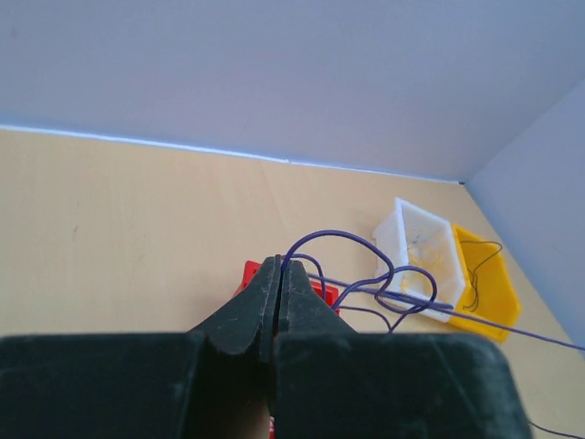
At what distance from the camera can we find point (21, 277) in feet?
1.248

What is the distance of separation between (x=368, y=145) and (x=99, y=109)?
476mm

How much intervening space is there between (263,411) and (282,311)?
0.024 m

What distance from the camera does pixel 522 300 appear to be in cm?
76.7

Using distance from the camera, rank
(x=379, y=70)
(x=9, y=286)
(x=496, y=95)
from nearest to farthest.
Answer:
1. (x=9, y=286)
2. (x=379, y=70)
3. (x=496, y=95)

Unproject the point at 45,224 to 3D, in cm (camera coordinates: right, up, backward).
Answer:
(-28.2, -0.5, -42.5)

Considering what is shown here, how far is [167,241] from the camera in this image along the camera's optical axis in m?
0.481

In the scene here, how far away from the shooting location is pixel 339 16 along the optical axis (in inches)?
19.72

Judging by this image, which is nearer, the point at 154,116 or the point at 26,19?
the point at 26,19

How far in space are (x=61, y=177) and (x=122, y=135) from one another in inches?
4.63

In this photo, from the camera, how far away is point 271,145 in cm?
66.5

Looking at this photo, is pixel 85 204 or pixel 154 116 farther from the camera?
pixel 154 116

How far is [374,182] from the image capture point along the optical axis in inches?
31.07

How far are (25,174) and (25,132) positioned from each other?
7.3 cm

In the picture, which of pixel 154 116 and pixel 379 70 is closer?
pixel 154 116

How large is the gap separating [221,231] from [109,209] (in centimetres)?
14.7

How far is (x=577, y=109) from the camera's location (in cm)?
78.1

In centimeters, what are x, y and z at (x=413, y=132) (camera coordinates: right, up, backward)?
(24.7, 17.6, -75.5)

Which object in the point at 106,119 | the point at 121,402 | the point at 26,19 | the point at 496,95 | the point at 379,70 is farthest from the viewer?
the point at 496,95

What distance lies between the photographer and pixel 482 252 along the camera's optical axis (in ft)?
2.287

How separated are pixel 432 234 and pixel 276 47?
0.417 meters

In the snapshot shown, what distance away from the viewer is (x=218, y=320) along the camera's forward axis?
0.086m

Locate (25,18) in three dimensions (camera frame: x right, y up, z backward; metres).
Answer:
(-0.284, 0.214, -0.401)
